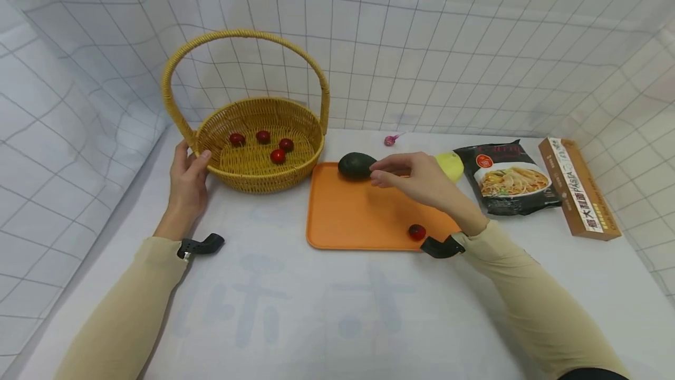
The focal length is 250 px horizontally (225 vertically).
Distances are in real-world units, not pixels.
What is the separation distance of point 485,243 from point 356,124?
428 millimetres

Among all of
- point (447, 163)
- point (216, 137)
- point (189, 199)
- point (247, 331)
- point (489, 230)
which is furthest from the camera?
point (216, 137)

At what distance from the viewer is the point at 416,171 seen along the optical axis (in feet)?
1.249

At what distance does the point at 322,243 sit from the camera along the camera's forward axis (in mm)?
457

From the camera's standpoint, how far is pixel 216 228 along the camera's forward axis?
1.515 feet

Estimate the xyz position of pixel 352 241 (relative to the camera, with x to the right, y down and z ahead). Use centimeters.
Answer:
(0.9, 10.4, 46.2)

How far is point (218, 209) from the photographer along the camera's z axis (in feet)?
1.563

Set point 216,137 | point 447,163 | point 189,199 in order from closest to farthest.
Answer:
point 189,199
point 447,163
point 216,137

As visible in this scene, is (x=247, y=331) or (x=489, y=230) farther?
(x=247, y=331)

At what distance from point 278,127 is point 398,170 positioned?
1.095 feet

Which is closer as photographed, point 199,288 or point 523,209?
point 199,288

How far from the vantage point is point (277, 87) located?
54.5cm

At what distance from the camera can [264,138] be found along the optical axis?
1.904ft

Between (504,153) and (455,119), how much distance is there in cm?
15.3

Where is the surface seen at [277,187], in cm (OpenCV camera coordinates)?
(-13.9, -0.7, 49.3)

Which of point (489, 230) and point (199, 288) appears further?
point (199, 288)

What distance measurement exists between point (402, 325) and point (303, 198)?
29.9 centimetres

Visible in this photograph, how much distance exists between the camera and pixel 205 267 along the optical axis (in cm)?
42.1

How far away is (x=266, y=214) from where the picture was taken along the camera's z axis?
0.482 meters

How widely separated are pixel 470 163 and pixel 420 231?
0.218 meters

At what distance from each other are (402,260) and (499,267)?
0.163m

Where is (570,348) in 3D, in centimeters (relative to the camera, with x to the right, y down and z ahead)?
(26.0, 20.4, 29.4)

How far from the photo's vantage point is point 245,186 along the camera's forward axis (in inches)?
18.43
